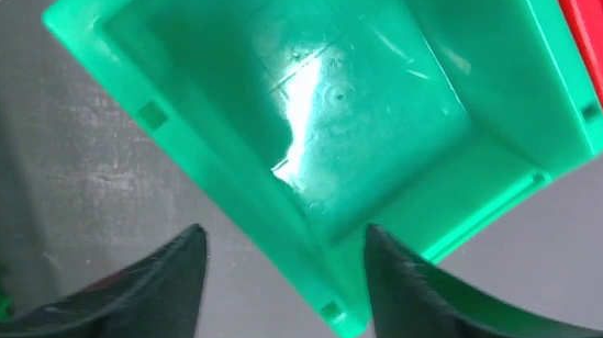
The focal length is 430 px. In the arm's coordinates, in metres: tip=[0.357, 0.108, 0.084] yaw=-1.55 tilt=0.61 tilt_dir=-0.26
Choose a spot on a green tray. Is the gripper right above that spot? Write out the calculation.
Green tray: pixel (343, 72)
Where the gripper would land: (284, 234)
Error right in the image: about 0.039 m
Error up in the image: about 0.050 m
Image right, in the arm's axes = (cos(yaw), sin(yaw)) = (cos(-1.55), sin(-1.55)) = (0.021, -1.000)
Image up, in the arm's axes = (-sin(yaw), cos(yaw)) = (1.000, 0.021)
Move = error right * image right + error up * image up = 0.039 * (0.021, -1.000) + 0.050 * (1.000, 0.021) = (0.051, -0.038) m
New position = tip + move = (0.357, 0.108) + (0.051, -0.038) = (0.408, 0.070) m
Distance to move = sqrt(0.051^2 + (-0.038)^2) = 0.064 m
Lined up (within 0.02 m)? 0.064 >= 0.02, so no
